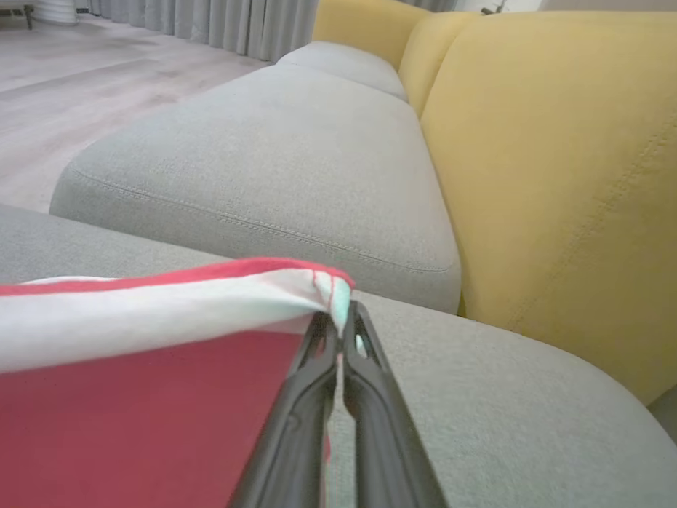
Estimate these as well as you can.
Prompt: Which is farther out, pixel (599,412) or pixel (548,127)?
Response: pixel (548,127)

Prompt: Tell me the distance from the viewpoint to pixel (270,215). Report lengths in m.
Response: 0.446 metres

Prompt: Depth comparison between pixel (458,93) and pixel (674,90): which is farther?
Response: pixel (458,93)

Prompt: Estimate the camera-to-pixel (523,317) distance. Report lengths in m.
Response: 0.452 metres

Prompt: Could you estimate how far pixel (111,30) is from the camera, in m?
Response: 2.783 metres

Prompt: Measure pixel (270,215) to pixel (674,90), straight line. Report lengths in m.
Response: 0.424 metres

